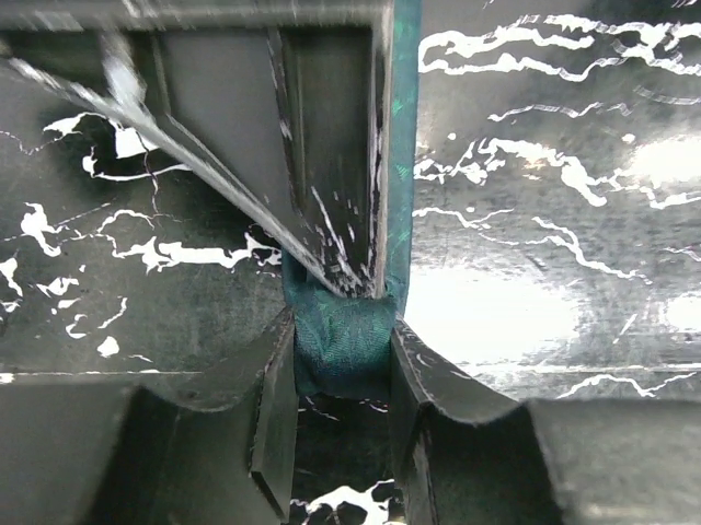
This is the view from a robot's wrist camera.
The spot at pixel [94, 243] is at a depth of 15.8 centimeters.
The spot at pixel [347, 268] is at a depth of 12.0 centimeters.
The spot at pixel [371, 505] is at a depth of 14.2 centimeters.
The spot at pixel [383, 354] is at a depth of 11.9 centimeters.
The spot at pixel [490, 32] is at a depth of 18.4 centimeters.
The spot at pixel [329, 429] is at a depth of 14.7 centimeters.
